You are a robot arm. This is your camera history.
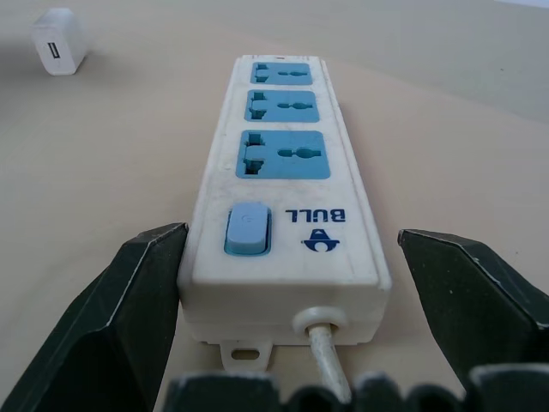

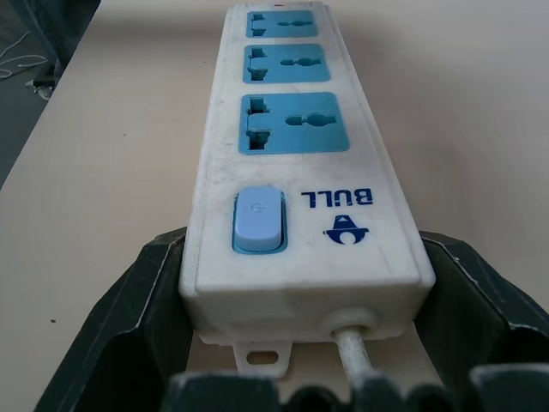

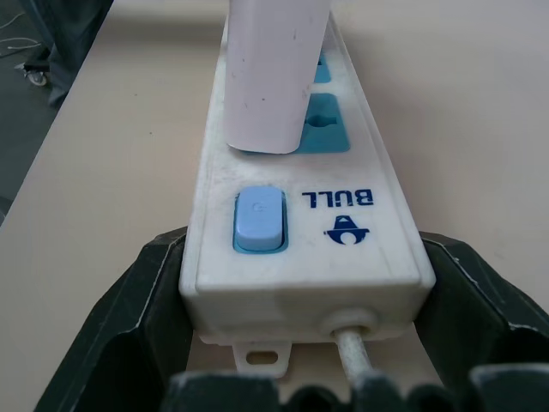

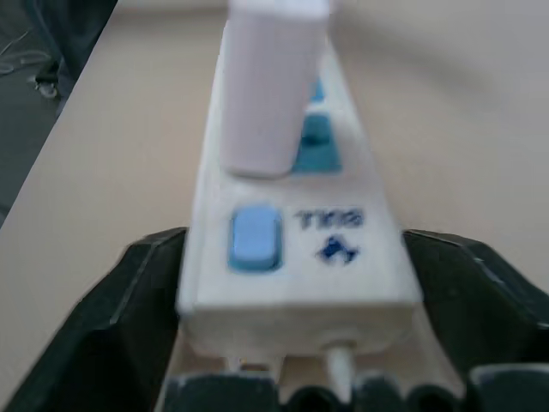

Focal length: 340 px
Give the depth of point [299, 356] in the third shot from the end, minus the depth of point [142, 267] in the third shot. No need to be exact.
30 mm
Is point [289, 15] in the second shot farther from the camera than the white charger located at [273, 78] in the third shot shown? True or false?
true
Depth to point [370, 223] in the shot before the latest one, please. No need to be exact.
79 mm
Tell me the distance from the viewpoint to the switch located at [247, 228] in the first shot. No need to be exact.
91 mm
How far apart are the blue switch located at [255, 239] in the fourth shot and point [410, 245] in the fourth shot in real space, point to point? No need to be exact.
45 mm
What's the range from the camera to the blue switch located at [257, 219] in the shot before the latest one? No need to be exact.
77 mm
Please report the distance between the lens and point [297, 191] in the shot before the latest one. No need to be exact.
87 mm
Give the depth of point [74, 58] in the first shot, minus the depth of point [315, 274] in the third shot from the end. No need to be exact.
186 mm
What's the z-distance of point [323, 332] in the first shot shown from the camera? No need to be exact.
88 mm
